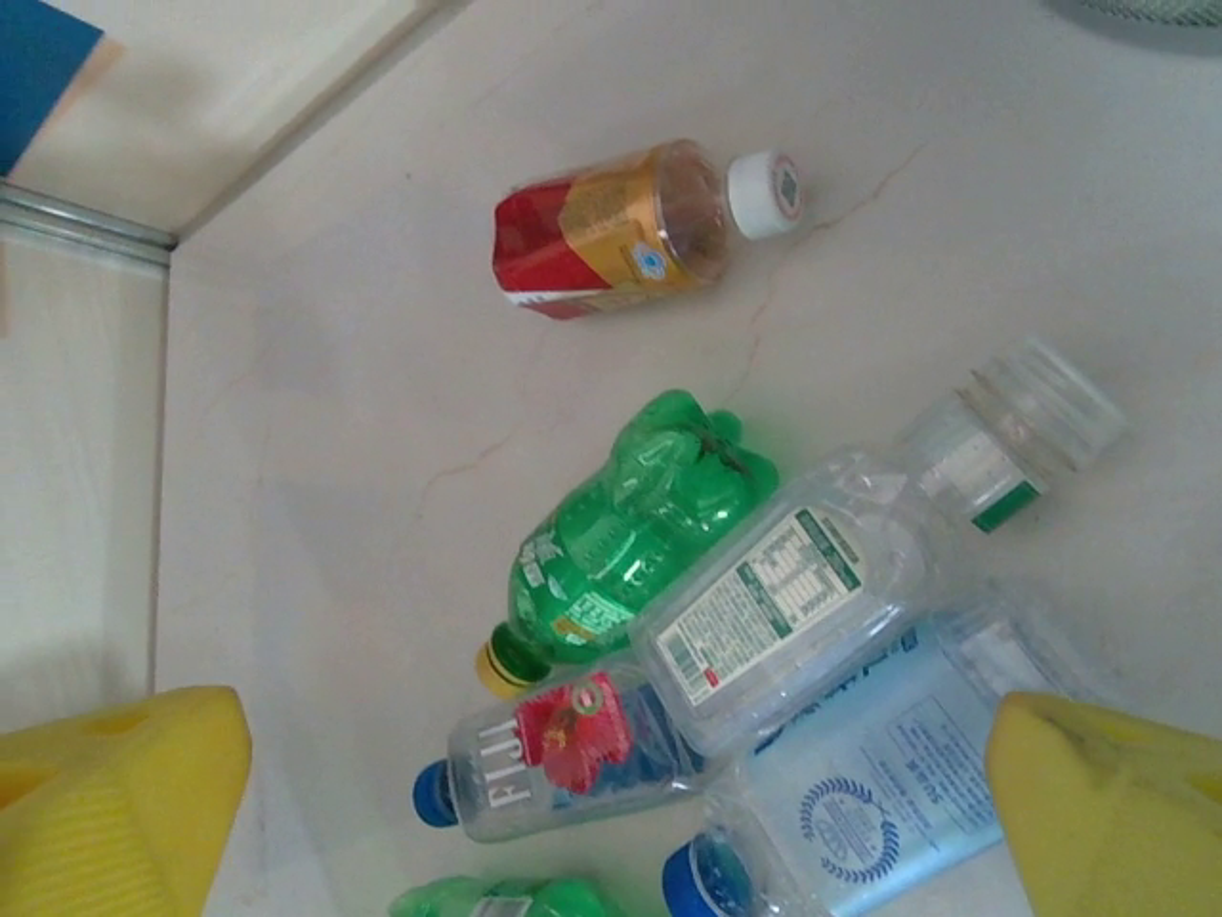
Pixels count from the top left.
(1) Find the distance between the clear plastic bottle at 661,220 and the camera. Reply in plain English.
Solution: The distance between the lens and the clear plastic bottle at 661,220 is 28.1 cm.
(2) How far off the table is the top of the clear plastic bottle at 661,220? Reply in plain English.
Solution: Measured up from the table, the highest point of the clear plastic bottle at 661,220 is at 5.9 cm.
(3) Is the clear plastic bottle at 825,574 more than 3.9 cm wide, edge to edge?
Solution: yes
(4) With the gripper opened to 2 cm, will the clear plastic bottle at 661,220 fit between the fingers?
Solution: no
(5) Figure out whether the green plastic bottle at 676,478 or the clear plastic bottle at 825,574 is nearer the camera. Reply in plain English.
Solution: Of the green plastic bottle at 676,478 and the clear plastic bottle at 825,574, the one nearer the lens is the clear plastic bottle.
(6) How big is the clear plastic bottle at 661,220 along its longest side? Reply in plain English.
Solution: Measured end to end, the clear plastic bottle at 661,220 is approximately 13.3 cm.
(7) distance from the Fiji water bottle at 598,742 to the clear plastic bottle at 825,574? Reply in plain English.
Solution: The Fiji water bottle at 598,742 and the clear plastic bottle at 825,574 are 11.7 cm apart.
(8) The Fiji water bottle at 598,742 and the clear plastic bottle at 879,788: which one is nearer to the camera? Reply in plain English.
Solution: Measured from the camera, the closer of the Fiji water bottle at 598,742 and the clear plastic bottle at 879,788 is the clear plastic bottle.
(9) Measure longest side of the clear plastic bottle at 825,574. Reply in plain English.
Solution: End to end, the clear plastic bottle at 825,574 spans about 15.9 cm.
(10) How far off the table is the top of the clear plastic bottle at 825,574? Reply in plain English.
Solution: The top of the clear plastic bottle at 825,574 is 6.0 cm above the table.
